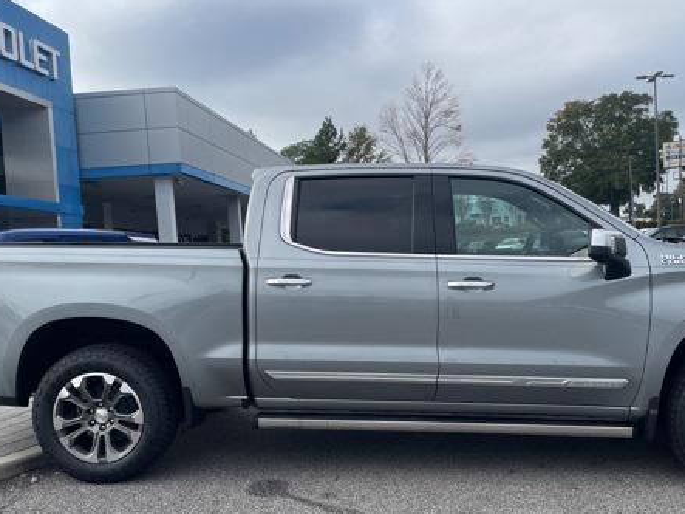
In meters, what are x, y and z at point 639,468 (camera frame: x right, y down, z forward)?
(1.94, 1.38, 3.89)

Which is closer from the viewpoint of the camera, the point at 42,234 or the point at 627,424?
the point at 627,424

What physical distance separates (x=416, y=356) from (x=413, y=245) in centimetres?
69

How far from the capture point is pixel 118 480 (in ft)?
13.3

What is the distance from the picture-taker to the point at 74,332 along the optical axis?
14.1 feet

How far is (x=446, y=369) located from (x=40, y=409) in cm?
253

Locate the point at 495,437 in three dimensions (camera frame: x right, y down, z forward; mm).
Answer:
(1155, 1360, 4604)

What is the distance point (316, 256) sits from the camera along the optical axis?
12.9 ft

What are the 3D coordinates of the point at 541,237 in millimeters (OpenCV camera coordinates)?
(1235, -119, 3818)

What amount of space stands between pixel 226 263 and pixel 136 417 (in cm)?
111

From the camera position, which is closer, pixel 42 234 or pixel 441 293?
pixel 441 293

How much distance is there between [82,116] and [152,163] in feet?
8.81

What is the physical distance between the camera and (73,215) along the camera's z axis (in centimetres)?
2016

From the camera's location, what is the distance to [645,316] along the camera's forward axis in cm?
354

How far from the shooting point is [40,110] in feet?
63.3

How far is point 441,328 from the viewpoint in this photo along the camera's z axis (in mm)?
3727

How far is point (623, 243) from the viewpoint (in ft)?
11.5

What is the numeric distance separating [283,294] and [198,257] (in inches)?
23.9

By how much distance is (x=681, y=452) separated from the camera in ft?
11.6

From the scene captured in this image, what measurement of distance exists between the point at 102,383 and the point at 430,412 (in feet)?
6.81
